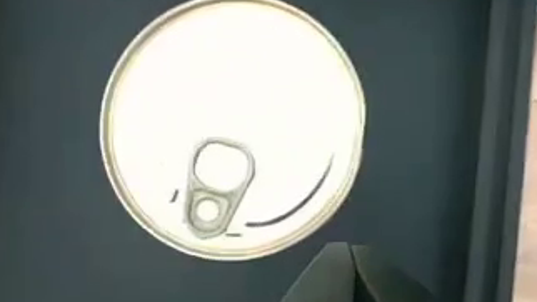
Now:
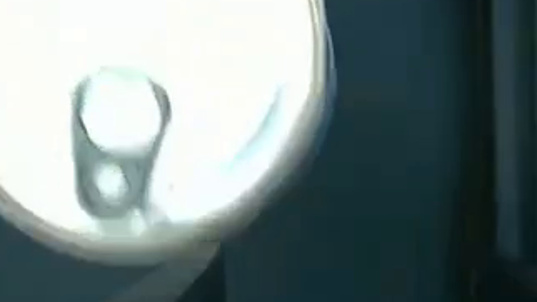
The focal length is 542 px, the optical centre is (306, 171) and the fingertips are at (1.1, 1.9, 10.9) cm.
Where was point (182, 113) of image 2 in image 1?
[262, 175]
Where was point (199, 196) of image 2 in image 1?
[265, 232]
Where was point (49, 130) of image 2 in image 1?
[172, 173]
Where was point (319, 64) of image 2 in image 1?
[355, 154]
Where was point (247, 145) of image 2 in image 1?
[301, 204]
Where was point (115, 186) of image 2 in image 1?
[212, 217]
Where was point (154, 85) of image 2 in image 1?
[247, 154]
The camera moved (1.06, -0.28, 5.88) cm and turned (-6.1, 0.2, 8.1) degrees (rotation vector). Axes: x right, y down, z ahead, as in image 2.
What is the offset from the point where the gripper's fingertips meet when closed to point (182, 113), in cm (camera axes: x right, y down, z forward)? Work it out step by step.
In image 1: (262, 175)
Lens distortion: small
Without the rotation = (262, 175) rotated by (6.1, -0.2, -8.1) degrees = (257, 124)
Shift in x = 257 − 182 = 75 px
Pixels from centre = 257 − 306 = -49 px
Depth = (focal length × move right − pixels from centre × move ahead) / shift = (542 × 1.06 − (-49) × 5.88) / 75 = (574.52 − (-288.12)) / 75 = 862.64 / 75 = 11.5 cm
Right of the camera = (x − centre x) × depth / focal length = (182 − 306) × 11.5 / 542 = -2.6 cm
Down from the camera = (y − centre y) × depth / focal length = (113 − 171) × 11.5 / 542 = -1.2 cm
Offset = (right, down, depth) − fingertips = (-2.6, -1.2, 11.5) − (1.1, 1.9, 10.9) = (-3.7, -3.1, 0.6) cm
Is that point where the fingertips would close? no
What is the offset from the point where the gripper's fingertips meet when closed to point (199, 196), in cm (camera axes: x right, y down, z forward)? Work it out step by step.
In image 1: (265, 232)
Lens distortion: small
Without the rotation = (265, 232) rotated by (6.1, -0.2, -8.1) degrees = (268, 179)
Shift in x = 268 − 199 = 69 px
Pixels from centre = 268 − 306 = -38 px
Depth = (focal length × move right − pixels from centre × move ahead) / shift = (542 × 1.06 − (-38) × 5.88) / 69 = (574.52 − (-223.44)) / 69 = 797.96 / 69 = 11.6 cm
Right of the camera = (x − centre x) × depth / focal length = (199 − 306) × 11.6 / 542 = -2.3 cm
Down from the camera = (y − centre y) × depth / focal length = (196 − 171) × 11.6 / 542 = 0.5 cm
Offset = (right, down, depth) − fingertips = (-2.3, 0.5, 11.6) − (1.1, 1.9, 10.9) = (-3.4, -1.4, 0.7) cm
Is that point where the fingertips would close? maybe
